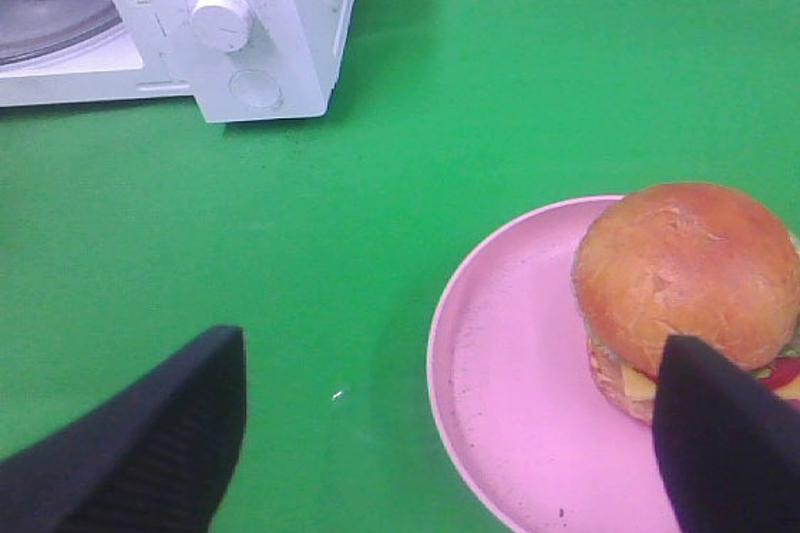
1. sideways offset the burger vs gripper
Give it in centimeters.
right 10.0
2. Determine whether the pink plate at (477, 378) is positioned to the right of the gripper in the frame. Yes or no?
Yes
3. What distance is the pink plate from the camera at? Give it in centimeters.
37.2
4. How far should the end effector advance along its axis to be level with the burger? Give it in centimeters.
15.8
